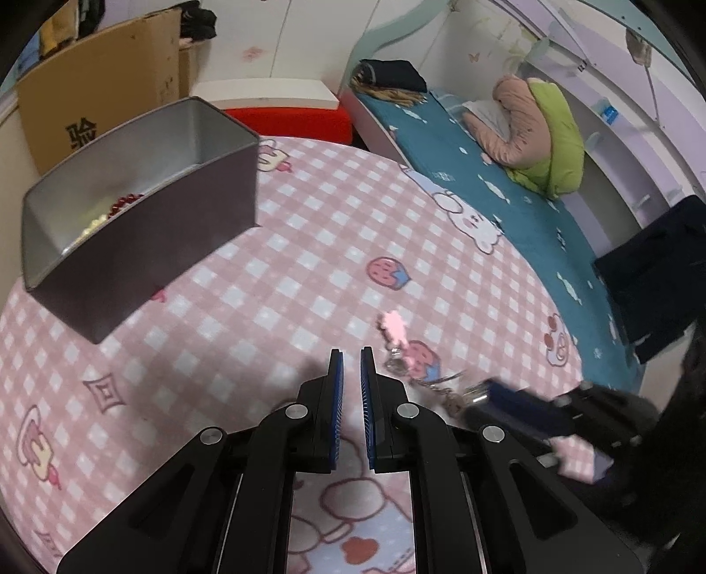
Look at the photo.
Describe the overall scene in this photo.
A black gripper reaches over a table covered with a checked cloth printed with cartoon pictures. A grey open bin and a small pink item with metal parts are on the table. Behind it are a bed with teal bedding, some folded fabrics and a cardboard box.

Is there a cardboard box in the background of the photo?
Yes, a brown cardboard box stands in the background.

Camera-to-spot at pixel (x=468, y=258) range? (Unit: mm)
227mm

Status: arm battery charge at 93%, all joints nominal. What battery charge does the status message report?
The status message reports a battery charge of 93%.

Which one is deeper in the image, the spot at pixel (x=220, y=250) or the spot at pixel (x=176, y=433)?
the spot at pixel (x=220, y=250)

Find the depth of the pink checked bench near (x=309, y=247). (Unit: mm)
183mm

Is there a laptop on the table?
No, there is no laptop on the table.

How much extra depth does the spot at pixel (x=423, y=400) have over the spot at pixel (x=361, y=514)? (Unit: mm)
42mm

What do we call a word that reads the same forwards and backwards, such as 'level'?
It is called a palindrome.

